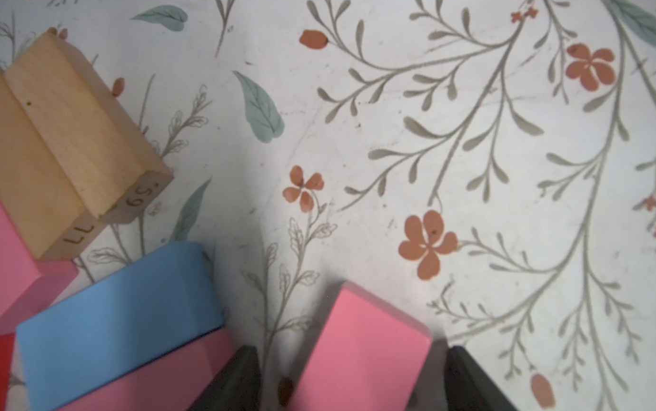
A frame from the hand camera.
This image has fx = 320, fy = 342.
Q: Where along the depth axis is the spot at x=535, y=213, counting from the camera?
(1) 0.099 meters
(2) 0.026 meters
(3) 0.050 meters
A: (1) 0.099 meters
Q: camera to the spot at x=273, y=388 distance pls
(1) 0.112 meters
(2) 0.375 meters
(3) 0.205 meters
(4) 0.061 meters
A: (1) 0.112 meters
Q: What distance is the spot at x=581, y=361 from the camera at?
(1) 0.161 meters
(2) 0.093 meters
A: (2) 0.093 meters
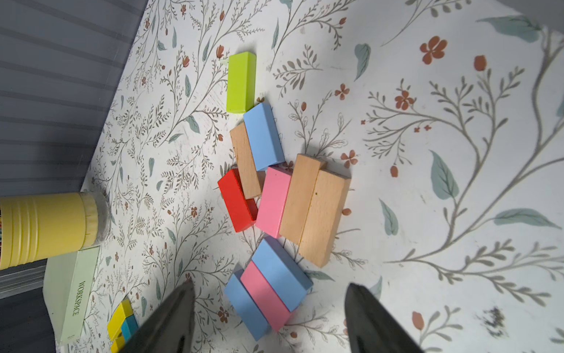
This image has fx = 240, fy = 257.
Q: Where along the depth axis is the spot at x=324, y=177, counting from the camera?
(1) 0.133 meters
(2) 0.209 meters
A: (2) 0.209 meters
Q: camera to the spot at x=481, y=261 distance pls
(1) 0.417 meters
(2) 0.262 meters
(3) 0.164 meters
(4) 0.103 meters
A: (3) 0.164 meters
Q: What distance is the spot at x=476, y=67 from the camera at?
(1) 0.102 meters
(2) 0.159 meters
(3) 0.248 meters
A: (2) 0.159 meters
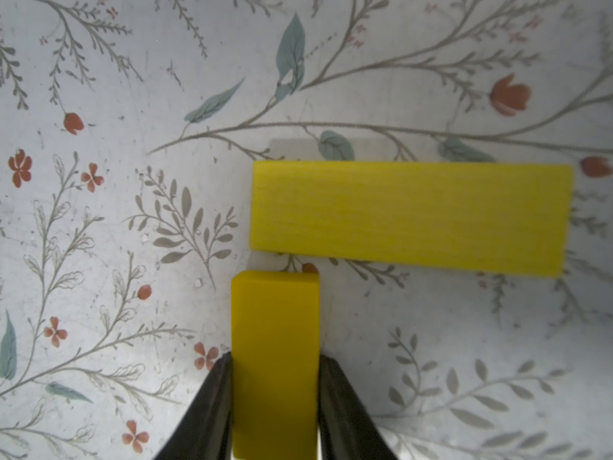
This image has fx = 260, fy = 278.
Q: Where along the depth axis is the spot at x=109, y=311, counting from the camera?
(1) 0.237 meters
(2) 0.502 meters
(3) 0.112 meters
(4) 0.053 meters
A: (3) 0.112 meters
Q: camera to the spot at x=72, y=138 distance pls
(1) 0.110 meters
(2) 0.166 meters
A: (1) 0.110 meters
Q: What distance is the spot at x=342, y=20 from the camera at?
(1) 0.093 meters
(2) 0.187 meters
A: (1) 0.093 meters
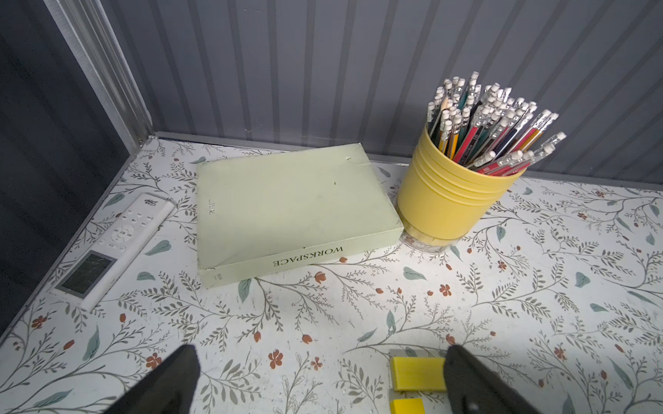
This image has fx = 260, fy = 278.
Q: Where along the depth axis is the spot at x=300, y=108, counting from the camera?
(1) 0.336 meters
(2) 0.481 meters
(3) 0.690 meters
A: (2) 0.481 meters
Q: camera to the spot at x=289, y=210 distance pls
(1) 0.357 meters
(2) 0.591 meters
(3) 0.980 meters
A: (1) 0.357 meters
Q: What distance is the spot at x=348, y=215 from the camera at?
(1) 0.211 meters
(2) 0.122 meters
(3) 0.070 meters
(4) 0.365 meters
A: (4) 0.365 meters
